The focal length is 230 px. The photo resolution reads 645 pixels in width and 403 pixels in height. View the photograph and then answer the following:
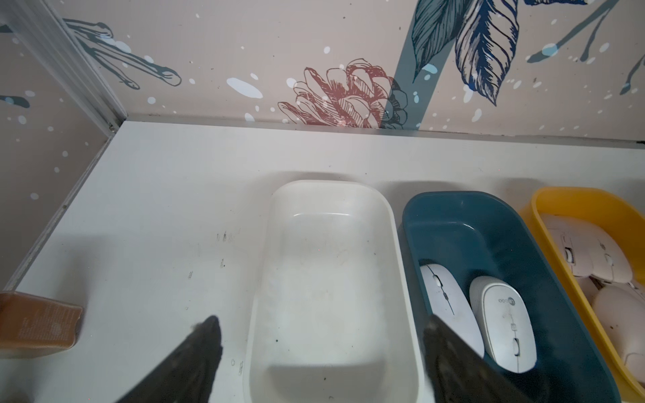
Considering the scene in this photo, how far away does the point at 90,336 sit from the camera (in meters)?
0.257

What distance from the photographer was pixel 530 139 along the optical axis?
0.507m

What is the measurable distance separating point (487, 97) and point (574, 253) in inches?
11.85

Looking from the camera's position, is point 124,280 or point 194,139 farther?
point 194,139

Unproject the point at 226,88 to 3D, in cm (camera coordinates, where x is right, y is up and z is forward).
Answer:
(-17.9, 19.3, 43.2)

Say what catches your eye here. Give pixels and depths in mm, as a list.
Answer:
- white bin (331, 279): 304 mm

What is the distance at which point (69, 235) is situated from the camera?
313 mm

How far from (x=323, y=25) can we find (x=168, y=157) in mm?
331

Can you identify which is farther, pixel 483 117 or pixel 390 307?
pixel 483 117

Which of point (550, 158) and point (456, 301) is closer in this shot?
point (456, 301)

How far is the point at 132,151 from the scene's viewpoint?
0.395m

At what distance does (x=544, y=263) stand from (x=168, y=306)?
0.455 metres

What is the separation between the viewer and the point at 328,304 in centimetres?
28.8

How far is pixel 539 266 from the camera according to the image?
0.897 ft

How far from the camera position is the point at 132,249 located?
309mm

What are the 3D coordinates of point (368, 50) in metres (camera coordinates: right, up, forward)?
(0.081, 0.233, 0.385)

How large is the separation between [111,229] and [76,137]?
0.217m

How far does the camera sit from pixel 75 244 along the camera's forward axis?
1.009 ft
